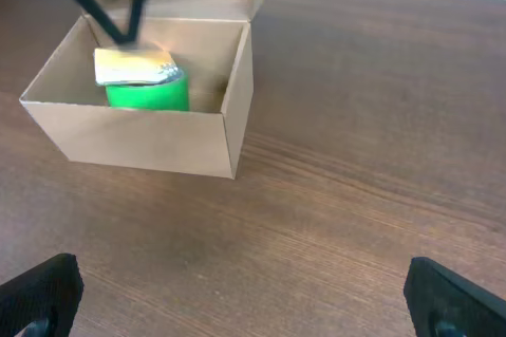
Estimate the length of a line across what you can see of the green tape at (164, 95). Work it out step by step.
Physical size ≈ 8.2 cm
Edges: (107, 96), (187, 91)
Apparent size = sqrt((187 - 107)^2 + (96 - 91)^2) = 80 px
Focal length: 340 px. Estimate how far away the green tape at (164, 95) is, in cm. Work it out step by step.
Depth = focal length * physical size / apparent size = 340 * 8.2 / 80 = 34.8 cm
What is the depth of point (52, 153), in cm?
39.8
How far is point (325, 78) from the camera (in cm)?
44.6
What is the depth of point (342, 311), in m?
0.278
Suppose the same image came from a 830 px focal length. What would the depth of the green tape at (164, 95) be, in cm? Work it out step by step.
Depth = focal length * physical size / apparent size = 830 * 8.2 / 80 = 85.1 cm
